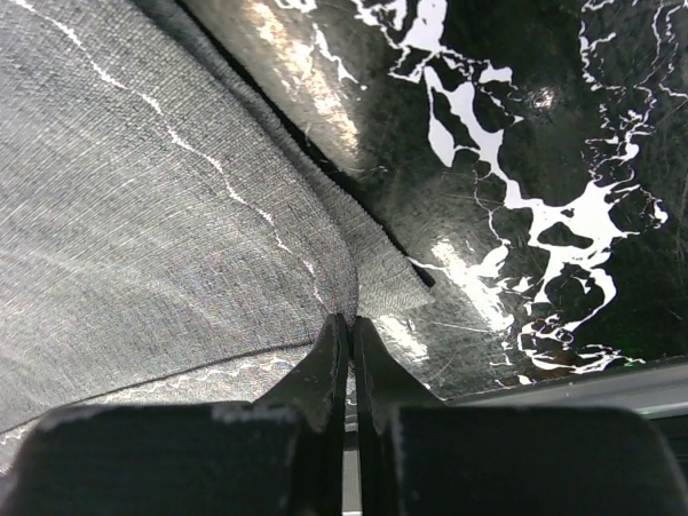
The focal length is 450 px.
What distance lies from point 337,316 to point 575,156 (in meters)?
0.085

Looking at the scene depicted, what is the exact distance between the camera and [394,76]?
0.117 m

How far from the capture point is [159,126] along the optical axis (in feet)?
0.448

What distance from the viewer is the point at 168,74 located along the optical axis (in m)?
0.124

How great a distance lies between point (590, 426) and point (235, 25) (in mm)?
117

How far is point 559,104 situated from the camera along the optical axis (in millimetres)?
115

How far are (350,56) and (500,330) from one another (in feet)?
0.417

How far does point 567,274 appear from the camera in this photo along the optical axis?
0.519ft

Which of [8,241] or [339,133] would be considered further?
[8,241]

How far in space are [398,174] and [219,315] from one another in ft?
0.352

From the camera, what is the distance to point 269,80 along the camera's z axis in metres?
0.123

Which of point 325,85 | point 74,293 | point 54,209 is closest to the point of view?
point 325,85

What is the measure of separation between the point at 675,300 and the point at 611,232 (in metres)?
0.046

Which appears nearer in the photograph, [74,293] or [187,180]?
[187,180]

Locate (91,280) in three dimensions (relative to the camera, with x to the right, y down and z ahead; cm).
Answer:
(-11.1, 1.0, 19.8)

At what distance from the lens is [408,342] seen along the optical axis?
0.669 ft

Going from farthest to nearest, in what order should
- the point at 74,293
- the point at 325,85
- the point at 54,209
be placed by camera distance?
the point at 74,293 > the point at 54,209 > the point at 325,85

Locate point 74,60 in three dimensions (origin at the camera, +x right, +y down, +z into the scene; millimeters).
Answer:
(-74, -54, 125)

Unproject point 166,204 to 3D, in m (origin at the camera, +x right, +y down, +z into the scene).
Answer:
(-0.062, -0.019, 0.159)

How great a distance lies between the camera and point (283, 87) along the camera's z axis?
12.4 cm

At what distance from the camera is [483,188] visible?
0.138m

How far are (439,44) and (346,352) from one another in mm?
79

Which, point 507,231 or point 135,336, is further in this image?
point 135,336
